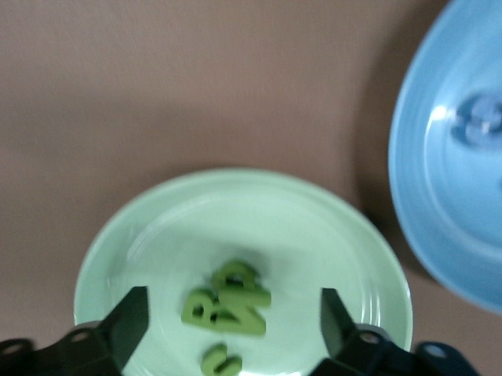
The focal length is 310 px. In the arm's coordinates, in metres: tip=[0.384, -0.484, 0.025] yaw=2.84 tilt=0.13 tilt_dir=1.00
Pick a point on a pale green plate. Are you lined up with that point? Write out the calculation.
Pale green plate: at (158, 234)
Spot straight below the gripper: (237, 287)
Offset right in the image ~ -0.048 m
Offset up in the image ~ 0.031 m
Image right, in the arm's axes = (cos(yaw), sin(yaw)) = (cos(2.84), sin(2.84)) = (-0.955, 0.297)
Image up, in the arm's axes = (-sin(yaw), cos(yaw)) = (-0.297, -0.955)
Move = offset right * image right + offset up * image up = -0.048 * (-0.955, 0.297) + 0.031 * (-0.297, -0.955) = (0.037, -0.044) m
Goal = tip + move = (0.384, -0.484) + (0.037, -0.044) = (0.421, -0.528) m
Length of the move = sqrt(0.037**2 + (-0.044)**2) = 0.057 m
Lined up (within 0.02 m)? 0.057 >= 0.02, so no
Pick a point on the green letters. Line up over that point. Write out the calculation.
Green letters: at (227, 302)
Spot straight below the gripper: (237, 287)
Offset right in the image ~ -0.006 m
Offset up in the image ~ -0.009 m
Image right, in the arm's axes = (cos(yaw), sin(yaw)) = (cos(2.84), sin(2.84)) = (-0.955, 0.297)
Image up, in the arm's axes = (-sin(yaw), cos(yaw)) = (-0.297, -0.955)
Move = offset right * image right + offset up * image up = -0.006 * (-0.955, 0.297) + (-0.009) * (-0.297, -0.955) = (0.008, 0.007) m
Goal = tip + move = (0.384, -0.484) + (0.008, 0.007) = (0.392, -0.477) m
Length of the move = sqrt(0.008**2 + 0.007**2) = 0.011 m
Already lined up (within 0.02 m)? 0.011 < 0.02, so yes
